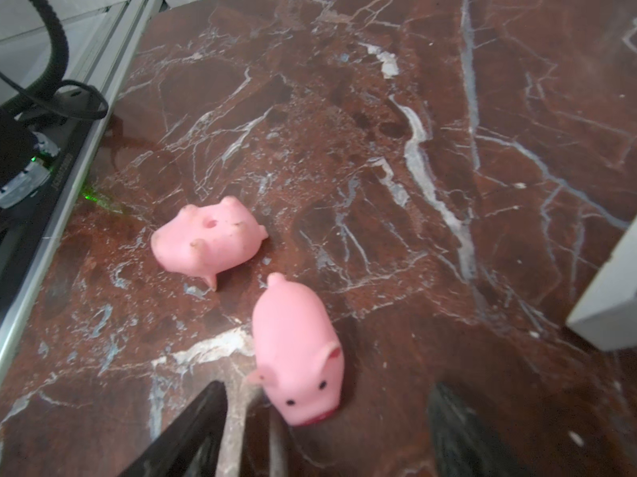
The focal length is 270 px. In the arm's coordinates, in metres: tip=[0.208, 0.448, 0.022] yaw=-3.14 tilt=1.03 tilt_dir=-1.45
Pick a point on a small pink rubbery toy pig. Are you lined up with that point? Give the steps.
Small pink rubbery toy pig: pixel (297, 351)
Going straight down, the gripper lands at: (319, 394)
Offset right in the image ≈ -0.005 m
Offset up in the image ≈ 0.011 m
Image right, in the arm's axes = (cos(yaw), sin(yaw)) = (cos(-3.14), sin(-3.14)) = (-1.000, -0.002)
Image up, in the arm's axes = (-sin(yaw), cos(yaw)) = (0.002, -1.000)
Move = offset right * image right + offset up * image up = -0.005 * (-1.000, -0.002) + 0.011 * (0.002, -1.000) = (0.005, -0.011) m
Target = tip + move = (0.208, 0.448) + (0.005, -0.011) = (0.213, 0.437) m
Distance to move = sqrt(0.005^2 + (-0.011)^2) = 0.012 m
Lined up (within 0.02 m)? 0.012 < 0.02, so yes
